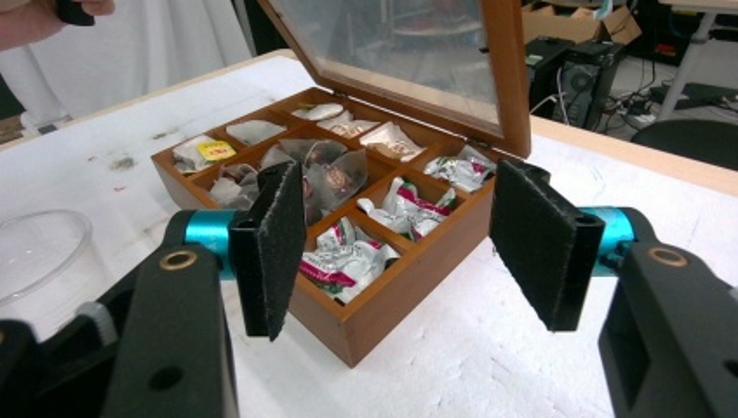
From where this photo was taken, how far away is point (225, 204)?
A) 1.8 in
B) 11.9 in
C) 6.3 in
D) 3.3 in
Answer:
B) 11.9 in
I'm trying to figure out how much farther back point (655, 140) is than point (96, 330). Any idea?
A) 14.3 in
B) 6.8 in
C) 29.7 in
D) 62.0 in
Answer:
C) 29.7 in
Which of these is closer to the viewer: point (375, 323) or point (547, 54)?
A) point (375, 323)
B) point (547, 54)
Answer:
A) point (375, 323)
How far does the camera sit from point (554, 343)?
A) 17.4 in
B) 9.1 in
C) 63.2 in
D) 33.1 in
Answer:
B) 9.1 in
